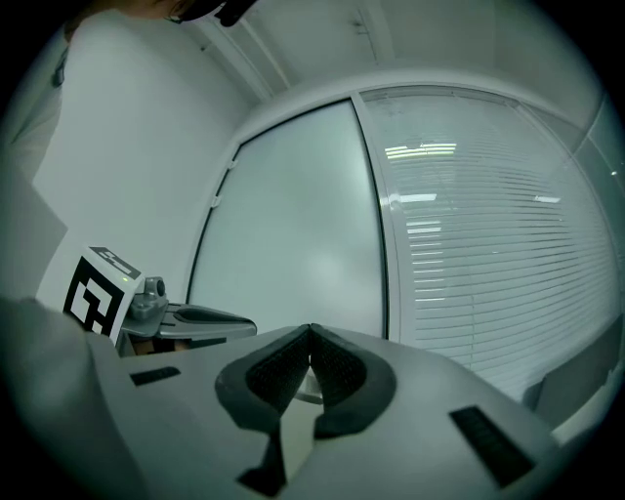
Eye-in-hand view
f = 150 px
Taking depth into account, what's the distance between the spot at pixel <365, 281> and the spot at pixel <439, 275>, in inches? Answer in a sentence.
It comes to 6.9 inches.
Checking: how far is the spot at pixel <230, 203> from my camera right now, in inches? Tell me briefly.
Depth: 28.0 inches.
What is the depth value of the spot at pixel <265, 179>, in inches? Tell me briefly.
Looks like 25.7 inches.
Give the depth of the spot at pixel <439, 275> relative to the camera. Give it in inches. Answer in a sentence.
The camera is 10.6 inches from the spot at pixel <439, 275>.
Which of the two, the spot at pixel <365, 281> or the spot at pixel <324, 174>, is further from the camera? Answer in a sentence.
The spot at pixel <324, 174> is further.
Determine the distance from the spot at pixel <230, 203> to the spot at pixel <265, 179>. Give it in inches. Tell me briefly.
roughly 9.2 inches
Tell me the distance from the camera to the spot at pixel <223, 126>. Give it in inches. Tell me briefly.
Estimated at 41.3 inches.
